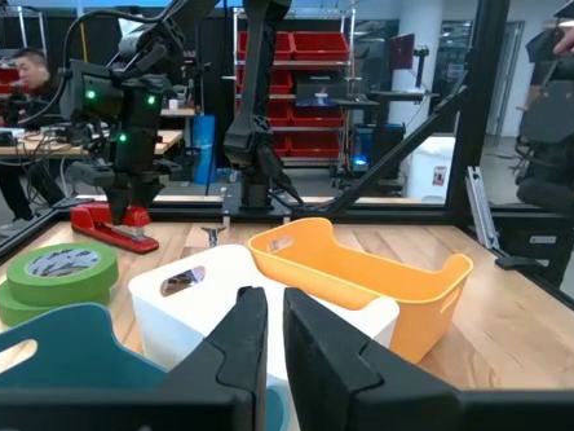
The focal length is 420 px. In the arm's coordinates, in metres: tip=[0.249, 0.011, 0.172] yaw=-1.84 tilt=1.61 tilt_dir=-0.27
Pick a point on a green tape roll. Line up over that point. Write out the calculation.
Green tape roll: pixel (61, 273)
Spot straight below the gripper: below the image
Gap right in the image ~ -0.202 m
Gap up in the image ~ 0.321 m
Image right, in the arm's axes = (cos(yaw), sin(yaw)) = (cos(-1.84), sin(-1.84)) = (-0.266, -0.964)
Image up, in the arm's axes = (-sin(yaw), cos(yaw)) = (0.964, -0.266)
Move = gap right * image right + gap up * image up = -0.202 * (-0.266, -0.964) + 0.321 * (0.964, -0.266) = (0.363, 0.109) m
Target = tip + move = (0.249, 0.011) + (0.363, 0.109) = (0.612, 0.120) m
Distance to move = sqrt(0.363**2 + 0.109**2) = 0.379 m
Lined up before the move (within 0.02 m)? 0.379 >= 0.02, so no
